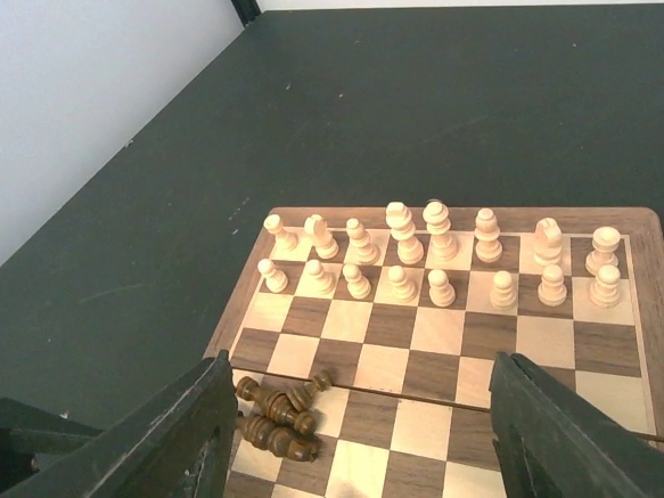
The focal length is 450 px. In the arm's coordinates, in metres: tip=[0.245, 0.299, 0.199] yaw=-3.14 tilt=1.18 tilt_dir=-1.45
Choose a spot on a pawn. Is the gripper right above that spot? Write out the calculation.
Pawn: pixel (552, 290)
Where the gripper would land: below the image
Error right in the image ≈ 0.072 m
Error up in the image ≈ 0.105 m
Image right, in the arm's axes = (cos(yaw), sin(yaw)) = (cos(-3.14), sin(-3.14)) = (-1.000, -0.002)
Image up, in the arm's axes = (-sin(yaw), cos(yaw)) = (0.002, -1.000)
Move = error right * image right + error up * image up = 0.072 * (-1.000, -0.002) + 0.105 * (0.002, -1.000) = (-0.072, -0.105) m
Goal = tip + move = (0.245, 0.299) + (-0.072, -0.105) = (0.173, 0.194) m
Distance to move = sqrt((-0.072)^2 + (-0.105)^2) = 0.127 m
Lined up (within 0.02 m)? 0.127 >= 0.02, so no
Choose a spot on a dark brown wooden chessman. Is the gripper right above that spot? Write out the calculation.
Dark brown wooden chessman: pixel (275, 403)
Where the gripper would land: below the image
Error right in the image ≈ -0.095 m
Error up in the image ≈ 0.054 m
Image right, in the arm's axes = (cos(yaw), sin(yaw)) = (cos(-3.14), sin(-3.14)) = (-1.000, -0.002)
Image up, in the arm's axes = (-sin(yaw), cos(yaw)) = (0.002, -1.000)
Move = error right * image right + error up * image up = -0.095 * (-1.000, -0.002) + 0.054 * (0.002, -1.000) = (0.095, -0.054) m
Goal = tip + move = (0.245, 0.299) + (0.095, -0.054) = (0.340, 0.245) m
Distance to move = sqrt(0.095^2 + (-0.054)^2) = 0.109 m
Lined up (within 0.02 m)? 0.109 >= 0.02, so no
